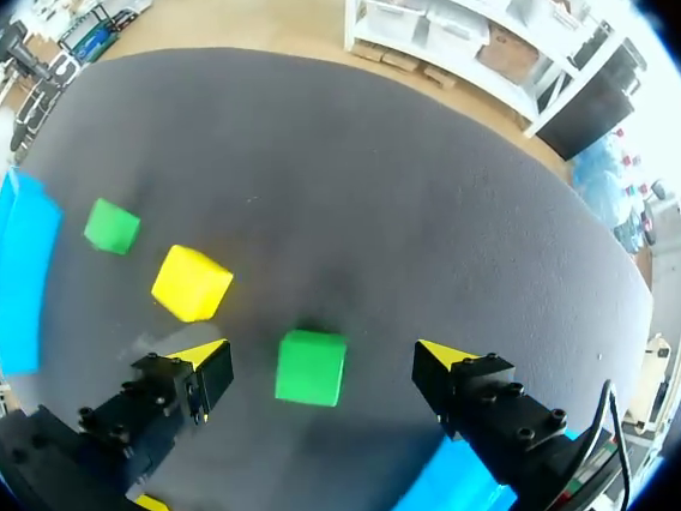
* **the spot at <462, 89> camera depth (mm):** 1036
* **closest between the spot at <434, 445> and the spot at <421, 82>:** spot at <434, 445>
* **the spot at <549, 242> depth from viewpoint (mm):** 142
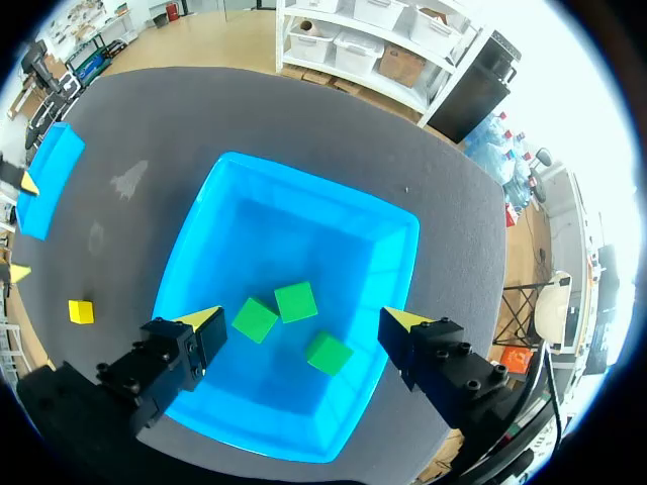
* **the spot at <201, 252> camera depth (mm):** 174
* **closest between the spot at <154, 313> and the spot at <232, 153>:** spot at <154, 313>
* **the spot at <410, 320> depth from viewpoint (mm):** 84
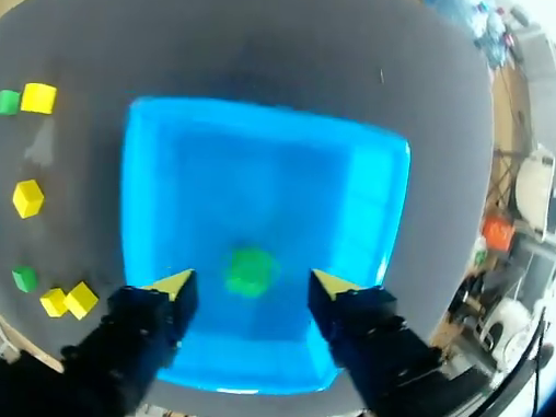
* **the spot at <227, 25> camera depth (mm):** 153
* **closest between the spot at <303, 31> and the spot at <116, 316>:** spot at <116, 316>
* **the spot at <265, 44> depth from viewpoint (mm):** 162
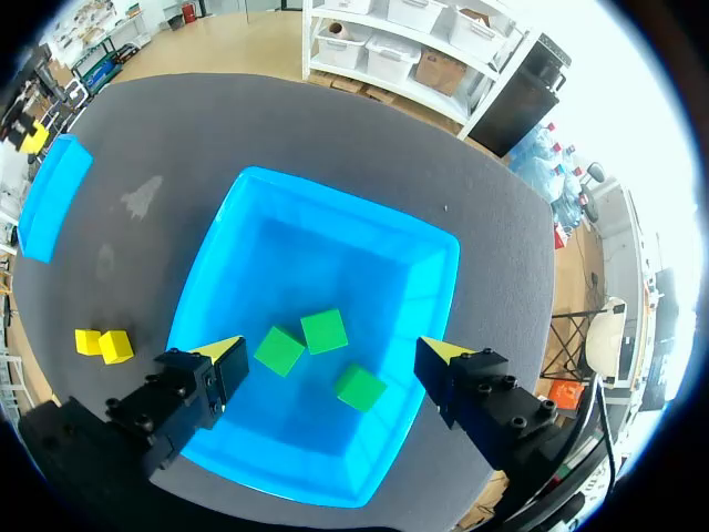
* **the spot at <454, 368> camera depth (mm):** 70
* **closest between the spot at <274, 144> and the spot at <240, 435>:** spot at <240, 435>
* **the spot at <510, 263> depth from viewpoint (mm):** 235
